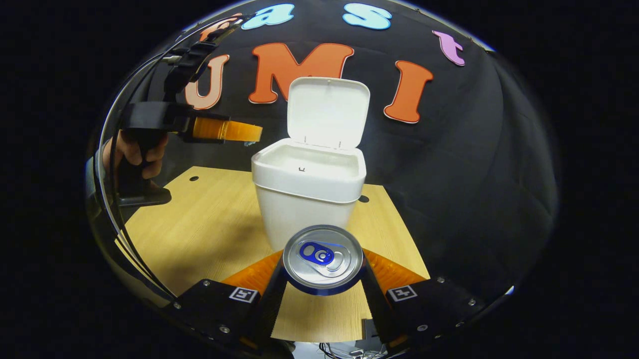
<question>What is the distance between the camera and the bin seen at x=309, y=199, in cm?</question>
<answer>The depth is 26 centimeters.</answer>
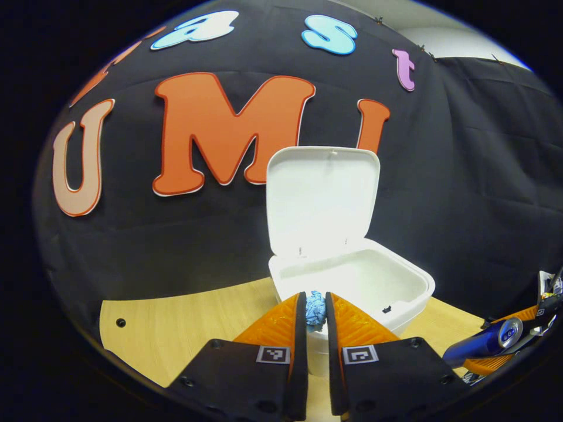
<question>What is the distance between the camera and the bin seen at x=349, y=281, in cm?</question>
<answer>The depth is 36 centimeters.</answer>
